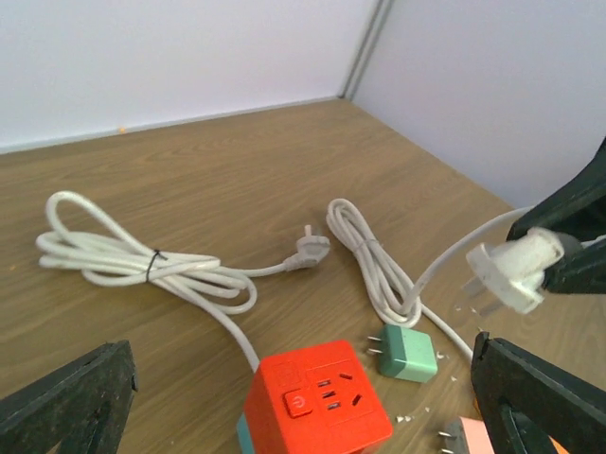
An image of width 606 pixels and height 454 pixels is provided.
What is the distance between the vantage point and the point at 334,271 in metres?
0.40

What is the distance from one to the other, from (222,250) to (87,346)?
147mm

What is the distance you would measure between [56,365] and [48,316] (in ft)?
0.14

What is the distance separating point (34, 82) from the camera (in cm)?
38.2

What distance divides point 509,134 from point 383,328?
52.6cm

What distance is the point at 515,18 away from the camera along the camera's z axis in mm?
610

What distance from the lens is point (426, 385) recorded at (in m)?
0.33

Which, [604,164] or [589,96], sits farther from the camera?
[589,96]

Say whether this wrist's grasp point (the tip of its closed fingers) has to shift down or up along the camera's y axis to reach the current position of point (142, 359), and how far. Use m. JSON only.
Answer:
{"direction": "down", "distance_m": 0.060}

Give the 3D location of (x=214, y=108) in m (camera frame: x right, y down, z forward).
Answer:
(-0.139, -0.196, 0.590)

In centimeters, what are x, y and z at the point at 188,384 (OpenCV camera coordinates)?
(-8.2, 11.1, 26.8)

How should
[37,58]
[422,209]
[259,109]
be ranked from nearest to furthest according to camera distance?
[37,58], [422,209], [259,109]

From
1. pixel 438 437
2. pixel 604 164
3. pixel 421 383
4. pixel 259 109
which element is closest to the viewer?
pixel 604 164

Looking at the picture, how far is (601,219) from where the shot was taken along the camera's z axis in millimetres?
182

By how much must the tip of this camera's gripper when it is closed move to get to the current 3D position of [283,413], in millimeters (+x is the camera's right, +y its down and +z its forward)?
(-10, 57, 89)

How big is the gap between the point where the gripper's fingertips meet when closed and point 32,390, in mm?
58

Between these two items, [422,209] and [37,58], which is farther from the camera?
[422,209]

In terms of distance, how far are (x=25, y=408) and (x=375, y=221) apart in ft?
1.50

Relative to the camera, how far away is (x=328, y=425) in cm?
18.5

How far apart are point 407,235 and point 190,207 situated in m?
0.28

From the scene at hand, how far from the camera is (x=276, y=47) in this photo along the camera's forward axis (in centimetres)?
60.8

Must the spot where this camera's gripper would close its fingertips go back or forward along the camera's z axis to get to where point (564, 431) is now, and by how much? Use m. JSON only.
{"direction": "back", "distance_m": 0.027}

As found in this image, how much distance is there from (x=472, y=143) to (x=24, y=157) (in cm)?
71.4

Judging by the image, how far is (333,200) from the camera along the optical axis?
50.3cm

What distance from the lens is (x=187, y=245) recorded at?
364mm

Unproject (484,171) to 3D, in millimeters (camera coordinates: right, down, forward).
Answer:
(357, -116, 721)
